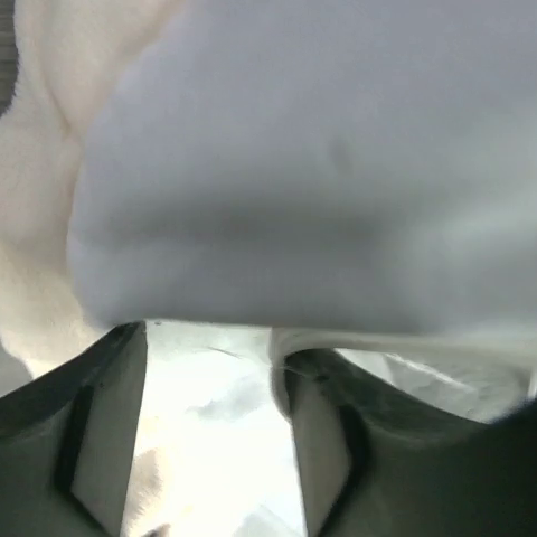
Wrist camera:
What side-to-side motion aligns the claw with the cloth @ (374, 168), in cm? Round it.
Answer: right 5 cm
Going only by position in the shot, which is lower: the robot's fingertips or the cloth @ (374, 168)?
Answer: the robot's fingertips
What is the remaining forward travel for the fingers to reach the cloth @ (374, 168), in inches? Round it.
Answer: 2 in
